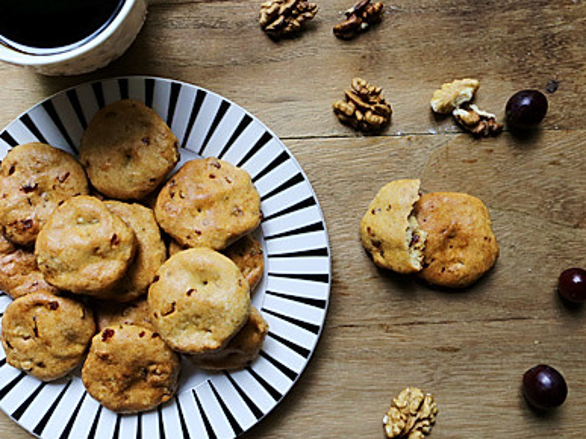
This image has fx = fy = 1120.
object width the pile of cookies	14.6 cm
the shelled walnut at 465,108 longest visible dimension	3.8 cm
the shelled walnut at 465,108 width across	2.3 cm
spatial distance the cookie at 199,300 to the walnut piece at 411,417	13.7 cm
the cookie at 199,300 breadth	5.0 cm
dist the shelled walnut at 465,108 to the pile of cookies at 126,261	19.5 cm
